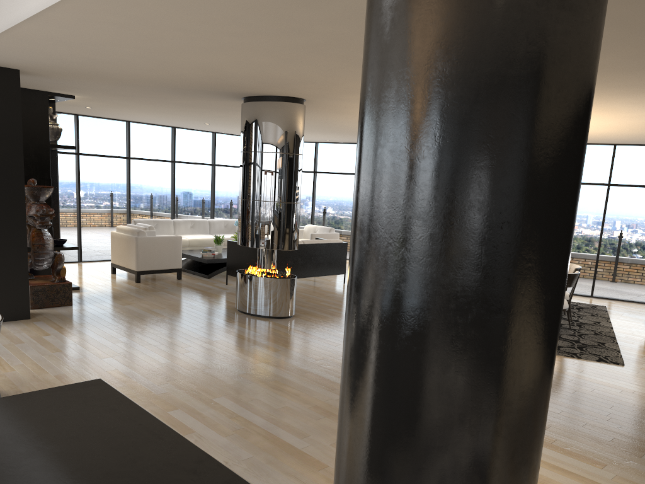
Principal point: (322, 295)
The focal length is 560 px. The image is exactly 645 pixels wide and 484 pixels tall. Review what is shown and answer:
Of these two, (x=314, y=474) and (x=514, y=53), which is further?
(x=314, y=474)

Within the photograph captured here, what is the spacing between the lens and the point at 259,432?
3886 millimetres

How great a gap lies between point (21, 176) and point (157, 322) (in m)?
2.17

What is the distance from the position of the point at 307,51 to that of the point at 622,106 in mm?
3708

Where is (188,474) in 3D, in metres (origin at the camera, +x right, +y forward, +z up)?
(-0.30, 1.23, -0.40)

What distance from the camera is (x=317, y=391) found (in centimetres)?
474

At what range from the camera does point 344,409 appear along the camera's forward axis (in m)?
2.35

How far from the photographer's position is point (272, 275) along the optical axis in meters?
7.22

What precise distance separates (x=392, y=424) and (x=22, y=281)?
5.58 meters

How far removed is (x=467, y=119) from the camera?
192cm

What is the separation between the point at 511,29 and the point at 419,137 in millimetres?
451

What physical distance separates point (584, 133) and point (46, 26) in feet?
12.6

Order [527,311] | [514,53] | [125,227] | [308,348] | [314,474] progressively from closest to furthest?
[514,53]
[527,311]
[314,474]
[308,348]
[125,227]

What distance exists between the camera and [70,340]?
573 centimetres

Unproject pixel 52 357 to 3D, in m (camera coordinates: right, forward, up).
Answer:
(-2.52, 5.20, -0.58)

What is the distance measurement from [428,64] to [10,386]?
162 inches

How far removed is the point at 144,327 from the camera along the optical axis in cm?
640

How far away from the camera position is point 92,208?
422 inches

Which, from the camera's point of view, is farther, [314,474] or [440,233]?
[314,474]

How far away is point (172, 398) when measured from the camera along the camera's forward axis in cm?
439

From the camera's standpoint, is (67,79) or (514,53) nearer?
(514,53)

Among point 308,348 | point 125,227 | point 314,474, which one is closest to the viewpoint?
point 314,474

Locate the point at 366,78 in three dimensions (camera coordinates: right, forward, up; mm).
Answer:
(168, 2102, 819)
